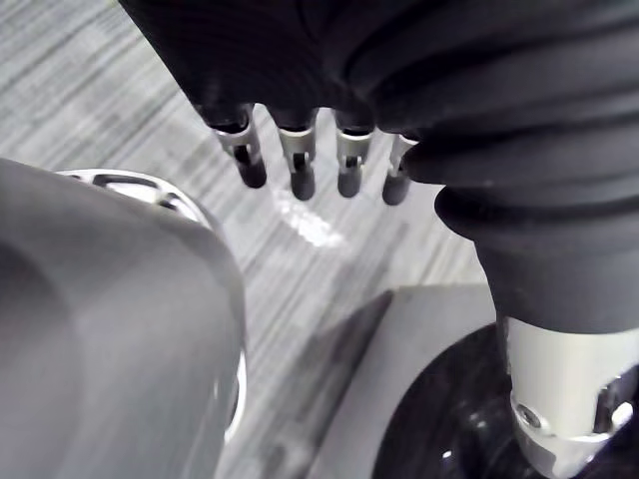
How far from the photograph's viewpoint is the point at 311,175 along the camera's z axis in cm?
17.2

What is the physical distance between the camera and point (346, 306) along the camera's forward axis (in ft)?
2.197

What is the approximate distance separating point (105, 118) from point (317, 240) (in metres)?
0.440

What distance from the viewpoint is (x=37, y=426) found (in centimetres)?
10.0

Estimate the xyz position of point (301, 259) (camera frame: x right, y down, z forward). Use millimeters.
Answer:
(-58, 23, 640)

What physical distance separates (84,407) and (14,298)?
0.047 metres

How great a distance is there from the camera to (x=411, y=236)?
2.520ft

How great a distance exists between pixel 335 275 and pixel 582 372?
0.591 meters

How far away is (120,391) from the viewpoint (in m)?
0.124

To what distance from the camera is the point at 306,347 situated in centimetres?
62.1

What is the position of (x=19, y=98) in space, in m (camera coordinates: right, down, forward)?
(-0.498, -0.243, 0.481)

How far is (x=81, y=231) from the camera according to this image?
137mm

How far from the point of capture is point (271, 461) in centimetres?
56.5

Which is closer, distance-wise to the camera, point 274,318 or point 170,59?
point 170,59

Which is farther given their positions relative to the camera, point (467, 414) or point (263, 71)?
point (467, 414)

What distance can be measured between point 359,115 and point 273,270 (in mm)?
533

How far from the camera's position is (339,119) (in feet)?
0.365

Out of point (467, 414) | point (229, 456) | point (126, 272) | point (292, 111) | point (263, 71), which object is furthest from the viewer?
point (229, 456)

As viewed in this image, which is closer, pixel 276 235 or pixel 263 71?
pixel 263 71

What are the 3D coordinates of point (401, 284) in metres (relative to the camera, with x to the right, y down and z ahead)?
(0.179, 0.087, 0.736)

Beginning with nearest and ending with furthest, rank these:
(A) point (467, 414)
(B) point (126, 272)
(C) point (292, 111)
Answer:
(C) point (292, 111) < (B) point (126, 272) < (A) point (467, 414)

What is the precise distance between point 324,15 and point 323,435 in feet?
2.289

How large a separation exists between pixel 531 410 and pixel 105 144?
660 millimetres
